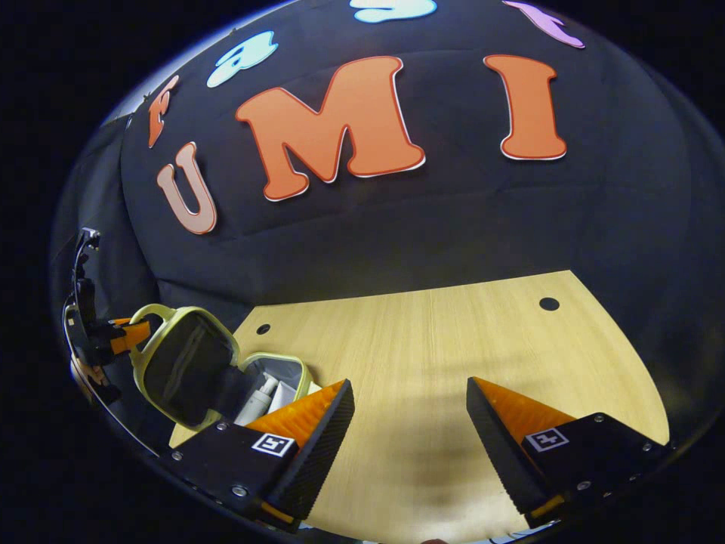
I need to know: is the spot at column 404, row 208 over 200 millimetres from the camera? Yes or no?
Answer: yes
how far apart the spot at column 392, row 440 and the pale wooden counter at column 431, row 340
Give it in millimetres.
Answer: 260 millimetres
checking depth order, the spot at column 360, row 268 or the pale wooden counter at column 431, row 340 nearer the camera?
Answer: the pale wooden counter at column 431, row 340
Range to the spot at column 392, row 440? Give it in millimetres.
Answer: 312 millimetres
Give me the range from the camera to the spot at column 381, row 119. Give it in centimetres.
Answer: 35.9 centimetres
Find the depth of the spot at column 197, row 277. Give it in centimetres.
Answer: 73.0 centimetres
